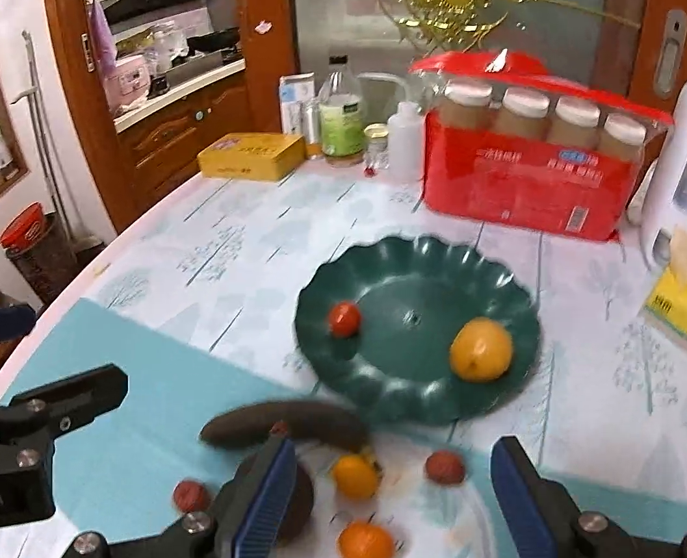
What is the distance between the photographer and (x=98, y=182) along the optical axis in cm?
120.1

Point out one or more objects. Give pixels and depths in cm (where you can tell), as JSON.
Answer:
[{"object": "dark overripe banana", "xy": [286, 420], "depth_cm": 30.0}, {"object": "small red fruit", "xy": [343, 319], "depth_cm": 37.5}, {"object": "dark green scalloped plate", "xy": [392, 256], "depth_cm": 46.1}, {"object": "orange", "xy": [481, 347], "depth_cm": 31.2}, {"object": "yellow tin", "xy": [251, 154], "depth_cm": 65.7}, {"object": "dark avocado", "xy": [296, 506]}]

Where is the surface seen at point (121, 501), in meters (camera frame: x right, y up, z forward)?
(-0.210, -0.189, 0.278)

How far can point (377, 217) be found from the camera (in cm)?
55.4

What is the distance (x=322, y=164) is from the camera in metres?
0.707

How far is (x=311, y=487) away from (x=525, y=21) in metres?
0.694

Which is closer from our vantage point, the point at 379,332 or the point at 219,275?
the point at 379,332

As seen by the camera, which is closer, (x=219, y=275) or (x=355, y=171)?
(x=219, y=275)

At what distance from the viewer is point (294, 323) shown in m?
0.379

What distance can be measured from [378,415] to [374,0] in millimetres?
670

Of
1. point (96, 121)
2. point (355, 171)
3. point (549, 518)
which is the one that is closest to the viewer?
point (549, 518)

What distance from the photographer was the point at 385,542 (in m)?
0.219

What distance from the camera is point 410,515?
0.258 metres

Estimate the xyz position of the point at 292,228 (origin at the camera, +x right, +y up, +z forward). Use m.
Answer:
(-0.071, 0.072, 0.552)

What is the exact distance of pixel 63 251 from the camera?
125.2 cm

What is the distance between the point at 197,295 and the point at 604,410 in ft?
1.534

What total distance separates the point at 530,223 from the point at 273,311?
35.8 centimetres

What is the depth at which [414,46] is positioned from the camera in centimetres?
61.8
